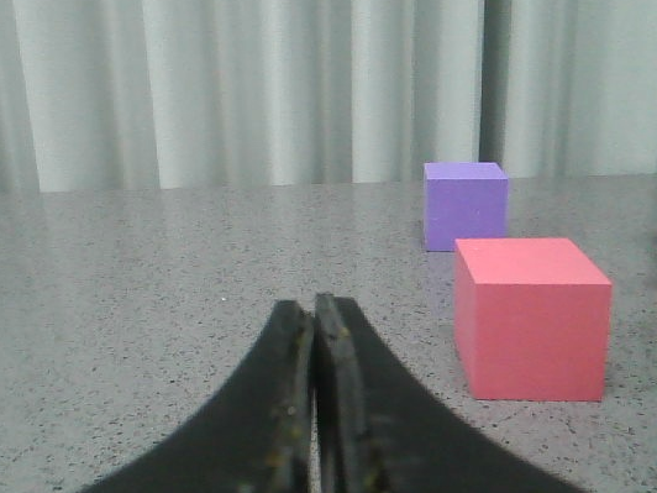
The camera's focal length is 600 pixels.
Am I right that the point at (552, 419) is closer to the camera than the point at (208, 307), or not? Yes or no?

Yes.

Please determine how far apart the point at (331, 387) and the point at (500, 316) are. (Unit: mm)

Approximately 202 mm.

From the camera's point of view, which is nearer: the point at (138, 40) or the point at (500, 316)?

The point at (500, 316).

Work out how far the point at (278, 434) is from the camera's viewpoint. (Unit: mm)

Approximately 73 mm.

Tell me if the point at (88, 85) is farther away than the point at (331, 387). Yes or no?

Yes.

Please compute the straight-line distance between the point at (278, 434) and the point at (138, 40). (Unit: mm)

Approximately 682 mm.

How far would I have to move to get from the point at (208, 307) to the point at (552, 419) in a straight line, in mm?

Approximately 221 mm.

